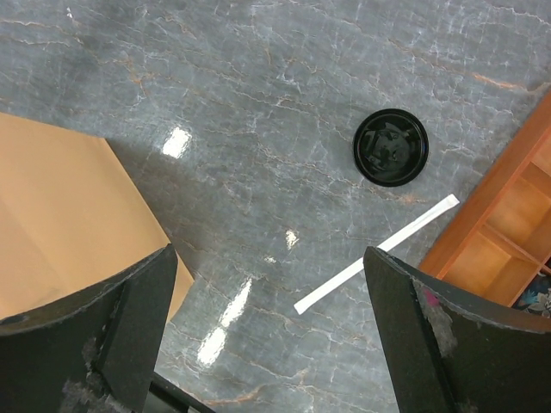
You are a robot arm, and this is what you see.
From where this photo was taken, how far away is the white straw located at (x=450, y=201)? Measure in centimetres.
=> 41.3 cm
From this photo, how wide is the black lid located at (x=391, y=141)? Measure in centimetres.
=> 8.7 cm
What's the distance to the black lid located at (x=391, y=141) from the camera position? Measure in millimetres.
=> 404 mm
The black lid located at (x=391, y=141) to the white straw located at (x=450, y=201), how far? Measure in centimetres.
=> 10.6 cm
